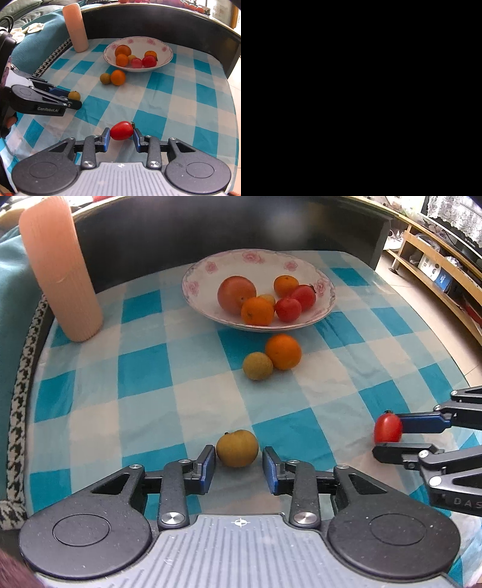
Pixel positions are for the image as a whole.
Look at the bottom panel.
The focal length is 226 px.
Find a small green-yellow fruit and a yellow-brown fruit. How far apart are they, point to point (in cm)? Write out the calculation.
Small green-yellow fruit: pixel (258, 365), depth: about 19.3 cm
Yellow-brown fruit: pixel (237, 447), depth: about 14.1 cm
Gap across the image: about 6.2 cm
Depth gap = 19.3 - 14.1 = 5.2 cm
Straight-line distance = sqrt(gap across the image^2 + depth gap^2) = sqrt(6.2^2 + 5.2^2) = 8.1 cm
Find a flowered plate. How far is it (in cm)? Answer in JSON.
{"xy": [211, 287], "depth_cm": 26.2}
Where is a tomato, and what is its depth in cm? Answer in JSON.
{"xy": [388, 427], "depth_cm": 15.4}
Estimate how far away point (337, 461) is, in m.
0.169
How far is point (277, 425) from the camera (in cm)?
18.5
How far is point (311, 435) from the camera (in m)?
0.181
